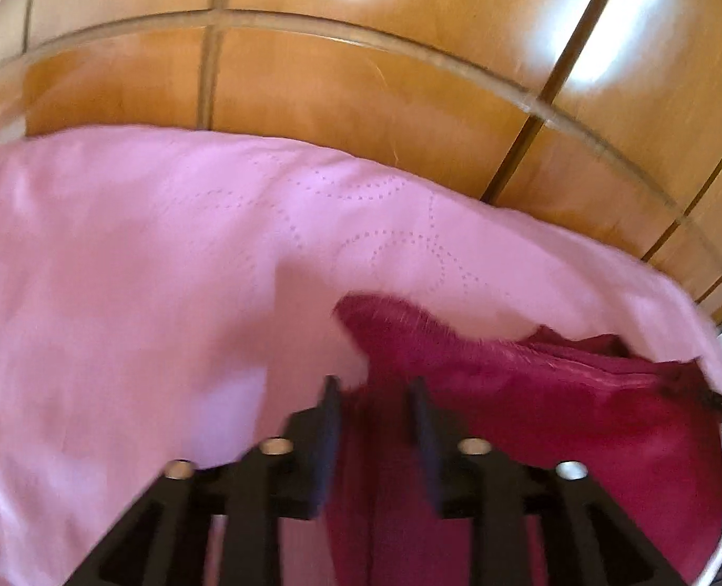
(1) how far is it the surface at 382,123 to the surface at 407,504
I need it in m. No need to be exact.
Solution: 0.38
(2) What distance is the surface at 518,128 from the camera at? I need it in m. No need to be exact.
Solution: 0.35
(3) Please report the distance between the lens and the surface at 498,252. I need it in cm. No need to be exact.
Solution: 27
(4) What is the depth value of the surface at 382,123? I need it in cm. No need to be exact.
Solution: 36
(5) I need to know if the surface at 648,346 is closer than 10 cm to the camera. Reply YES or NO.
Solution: NO
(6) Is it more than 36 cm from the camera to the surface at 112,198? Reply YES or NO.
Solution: NO
